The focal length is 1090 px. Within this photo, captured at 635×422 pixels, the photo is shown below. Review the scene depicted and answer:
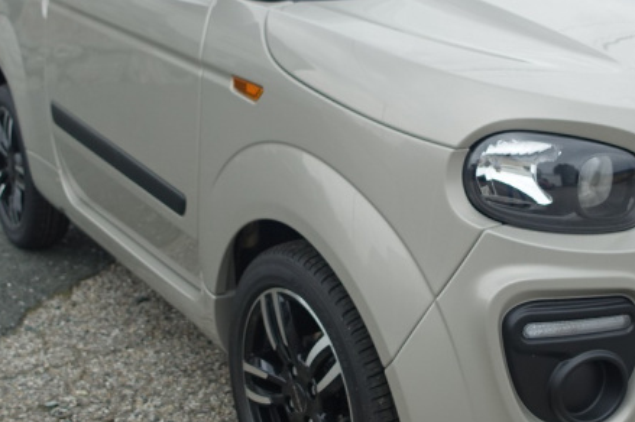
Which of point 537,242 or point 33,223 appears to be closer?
point 537,242

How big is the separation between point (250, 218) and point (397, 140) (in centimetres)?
57

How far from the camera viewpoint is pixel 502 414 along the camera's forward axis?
80.7 inches

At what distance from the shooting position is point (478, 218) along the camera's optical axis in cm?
200

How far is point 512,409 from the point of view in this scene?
2.04 metres

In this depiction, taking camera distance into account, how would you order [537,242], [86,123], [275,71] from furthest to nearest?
[86,123] → [275,71] → [537,242]

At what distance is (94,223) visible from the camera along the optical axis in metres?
3.60

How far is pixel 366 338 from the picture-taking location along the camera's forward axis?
2.24m

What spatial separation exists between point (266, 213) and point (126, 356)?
4.52 feet

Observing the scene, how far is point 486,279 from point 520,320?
96 mm

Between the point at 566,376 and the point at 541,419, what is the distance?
0.11 m

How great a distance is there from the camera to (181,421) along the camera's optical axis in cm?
322

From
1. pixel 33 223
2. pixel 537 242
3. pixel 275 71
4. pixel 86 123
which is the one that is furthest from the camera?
pixel 33 223

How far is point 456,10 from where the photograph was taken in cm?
246

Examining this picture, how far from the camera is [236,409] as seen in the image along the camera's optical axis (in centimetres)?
288

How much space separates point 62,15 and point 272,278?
1.58m

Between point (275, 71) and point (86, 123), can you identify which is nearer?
point (275, 71)

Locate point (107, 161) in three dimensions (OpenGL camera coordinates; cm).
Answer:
(-64, 16, -338)

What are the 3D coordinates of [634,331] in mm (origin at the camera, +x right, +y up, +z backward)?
(595, -226, -2024)

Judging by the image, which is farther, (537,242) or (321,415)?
(321,415)

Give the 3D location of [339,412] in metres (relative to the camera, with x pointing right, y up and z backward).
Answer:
(0.05, -0.45, -2.46)

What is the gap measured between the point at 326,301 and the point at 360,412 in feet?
0.79

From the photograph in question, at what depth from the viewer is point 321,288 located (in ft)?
7.56
